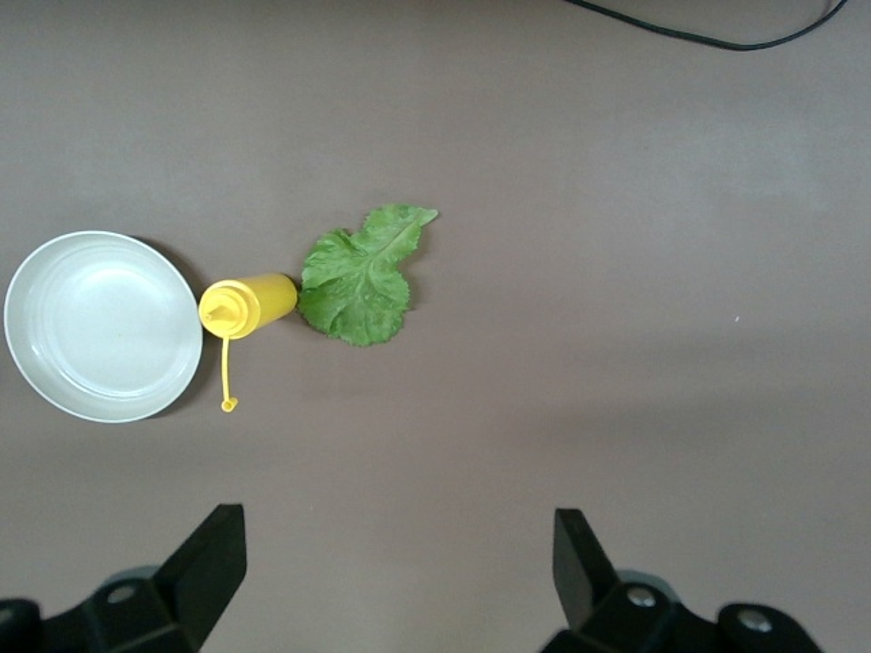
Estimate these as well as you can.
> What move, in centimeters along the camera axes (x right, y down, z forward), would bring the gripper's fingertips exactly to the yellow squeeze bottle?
(-14.4, -7.7, 23.9)
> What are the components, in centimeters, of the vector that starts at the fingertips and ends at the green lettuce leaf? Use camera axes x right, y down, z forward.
(-7.4, -9.3, 37.5)
